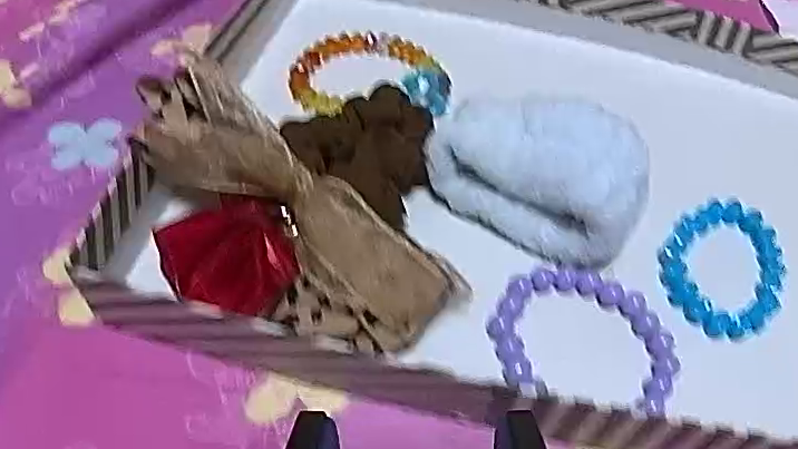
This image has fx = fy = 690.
Q1. From the camera's viewpoint, should the burlap bow be moved right or left to close the sideways gap to the brown fuzzy scrunchie seen at (372,144)? Return JSON.
A1. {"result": "right"}

Q2. If the pale fluffy scrunchie seen at (552,174) had been mistakenly moved to exactly where the burlap bow is, which way would it need to go back in the image, right or left? Return JSON.
A2. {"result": "right"}

Q3. If a robot sorting these two by position mixed up its rule and ordered them right-to-left instead of left-to-right, which comes first, the pale fluffy scrunchie seen at (552,174) or the brown fuzzy scrunchie seen at (372,144)? Return JSON.
A3. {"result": "the pale fluffy scrunchie"}

